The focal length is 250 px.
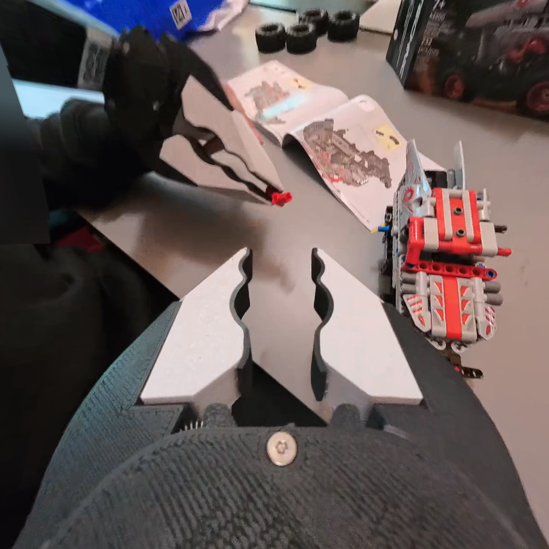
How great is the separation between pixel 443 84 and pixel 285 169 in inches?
9.91

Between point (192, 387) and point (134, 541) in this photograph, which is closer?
point (134, 541)

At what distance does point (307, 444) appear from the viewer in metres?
0.050

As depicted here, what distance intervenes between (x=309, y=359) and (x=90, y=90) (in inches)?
10.57

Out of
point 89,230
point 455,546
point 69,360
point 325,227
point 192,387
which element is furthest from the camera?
point 89,230

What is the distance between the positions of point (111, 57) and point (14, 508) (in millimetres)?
301

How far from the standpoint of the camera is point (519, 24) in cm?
25.8

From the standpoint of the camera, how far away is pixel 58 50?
0.493ft

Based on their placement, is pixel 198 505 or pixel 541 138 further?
pixel 541 138

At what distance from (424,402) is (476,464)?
0.014m

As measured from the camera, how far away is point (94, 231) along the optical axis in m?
0.332

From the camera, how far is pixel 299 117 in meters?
0.352

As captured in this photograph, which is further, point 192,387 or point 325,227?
point 325,227

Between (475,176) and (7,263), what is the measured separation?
1.502ft

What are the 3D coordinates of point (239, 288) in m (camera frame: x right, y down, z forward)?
(-0.014, 0.006, 0.101)

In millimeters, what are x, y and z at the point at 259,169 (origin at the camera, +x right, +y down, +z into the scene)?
(-11, -78, 188)

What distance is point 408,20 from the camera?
0.336 meters

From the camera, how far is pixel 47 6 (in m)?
0.134

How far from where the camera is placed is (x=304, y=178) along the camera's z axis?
1.022 ft

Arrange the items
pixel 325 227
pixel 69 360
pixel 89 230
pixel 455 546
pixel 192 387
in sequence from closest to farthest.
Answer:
1. pixel 455 546
2. pixel 192 387
3. pixel 69 360
4. pixel 325 227
5. pixel 89 230

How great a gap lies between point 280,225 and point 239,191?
92 millimetres

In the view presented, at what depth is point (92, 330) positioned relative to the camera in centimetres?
21.5

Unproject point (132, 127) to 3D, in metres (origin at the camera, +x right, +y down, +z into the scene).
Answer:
(-0.114, -0.118, 0.205)
